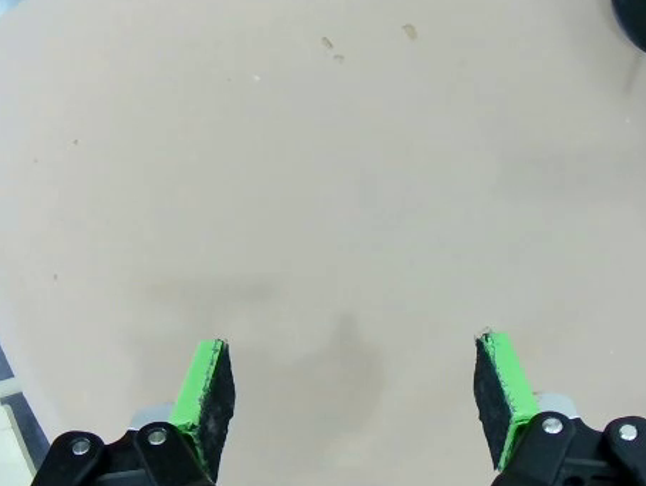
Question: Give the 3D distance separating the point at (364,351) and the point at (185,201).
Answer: approx. 15 cm

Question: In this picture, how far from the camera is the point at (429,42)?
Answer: approx. 33 cm

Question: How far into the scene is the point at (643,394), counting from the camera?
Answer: approx. 32 cm

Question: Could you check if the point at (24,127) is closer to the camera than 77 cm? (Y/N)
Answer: Y

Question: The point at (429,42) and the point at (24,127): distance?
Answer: approx. 30 cm

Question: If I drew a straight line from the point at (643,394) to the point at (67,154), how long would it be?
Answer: approx. 45 cm

